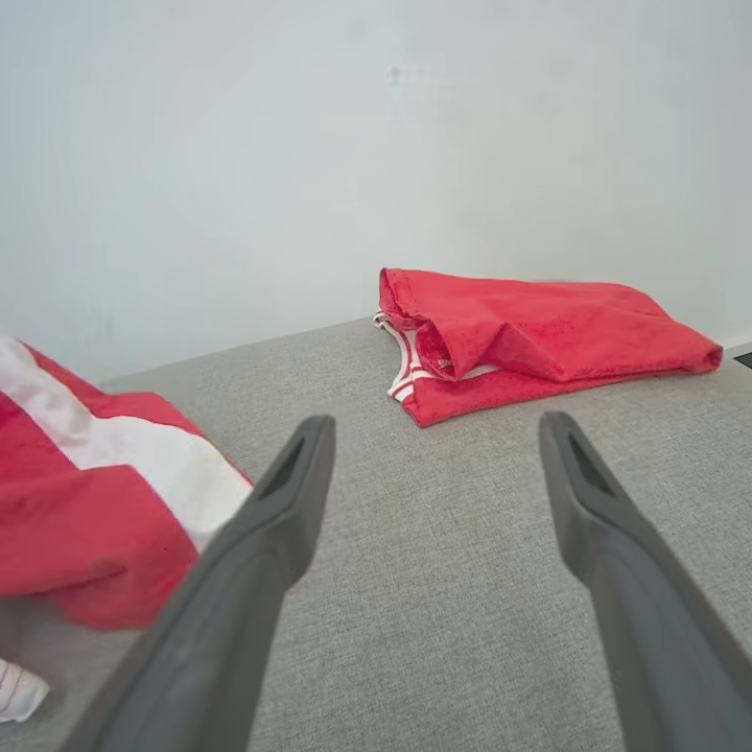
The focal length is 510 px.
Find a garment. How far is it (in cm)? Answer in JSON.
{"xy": [508, 341], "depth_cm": 30.6}
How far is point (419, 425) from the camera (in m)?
0.302
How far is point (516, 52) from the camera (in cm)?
58.1
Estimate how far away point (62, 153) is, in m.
0.504
